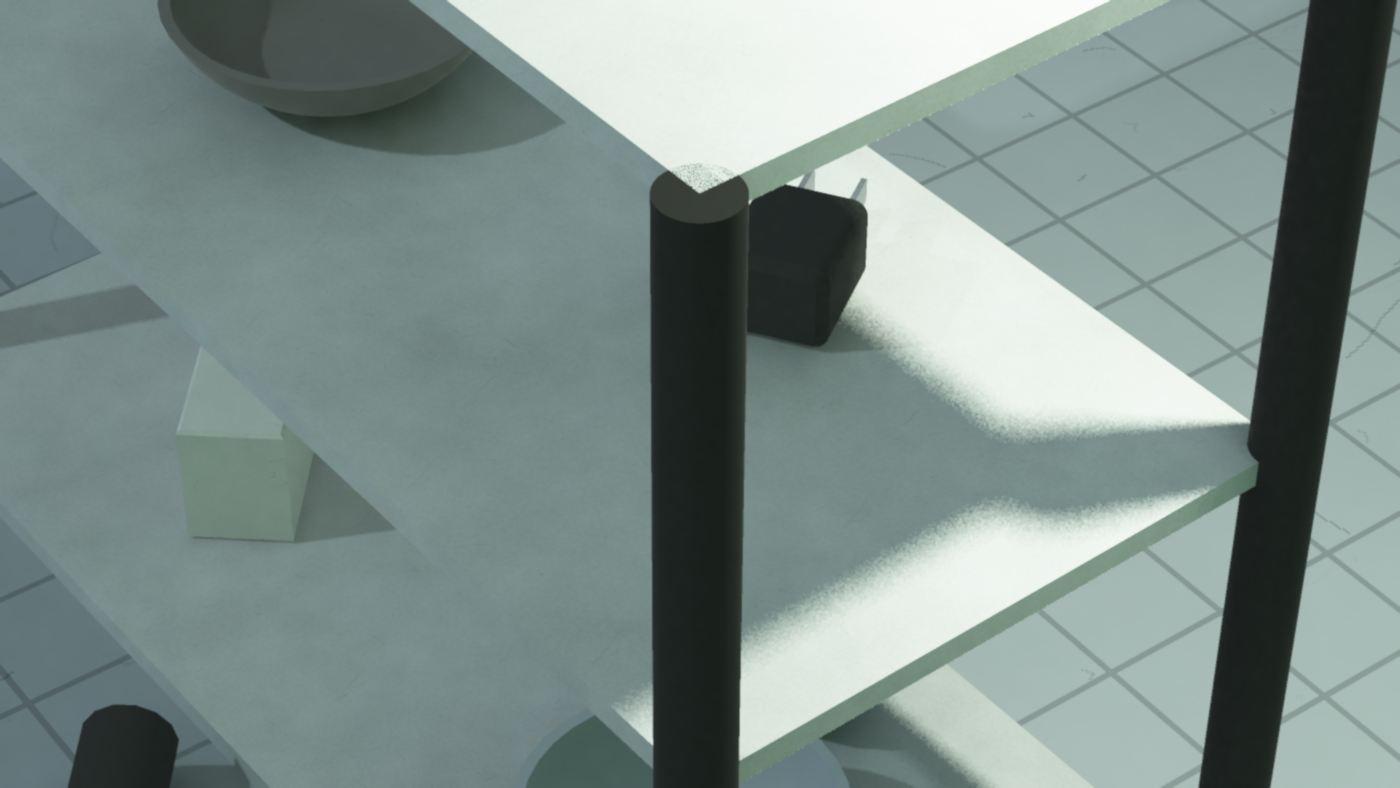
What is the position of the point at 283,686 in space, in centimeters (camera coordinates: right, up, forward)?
(-10.8, -7.6, 89.8)

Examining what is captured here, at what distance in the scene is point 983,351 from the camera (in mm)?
777

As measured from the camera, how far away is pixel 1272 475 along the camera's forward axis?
748 mm

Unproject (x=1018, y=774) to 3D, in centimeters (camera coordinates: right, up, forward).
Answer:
(8.1, -9.6, 87.5)

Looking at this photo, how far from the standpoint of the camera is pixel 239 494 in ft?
3.049

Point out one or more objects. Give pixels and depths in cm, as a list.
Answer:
- plug (804, 260): 76.6 cm

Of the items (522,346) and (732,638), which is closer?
(732,638)

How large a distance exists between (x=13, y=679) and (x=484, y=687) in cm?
12.5

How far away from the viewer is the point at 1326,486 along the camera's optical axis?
0.970 m

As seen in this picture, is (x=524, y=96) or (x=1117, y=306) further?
(x=1117, y=306)

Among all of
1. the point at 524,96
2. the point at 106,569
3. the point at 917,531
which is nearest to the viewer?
the point at 917,531

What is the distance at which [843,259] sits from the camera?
2.533 feet

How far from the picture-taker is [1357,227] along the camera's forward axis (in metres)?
0.708

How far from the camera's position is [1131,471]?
0.746 meters

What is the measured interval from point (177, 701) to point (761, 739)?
0.861 feet

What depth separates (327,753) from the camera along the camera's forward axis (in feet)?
2.887

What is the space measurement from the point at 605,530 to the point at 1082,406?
11.2 cm

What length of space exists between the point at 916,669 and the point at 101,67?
284 millimetres
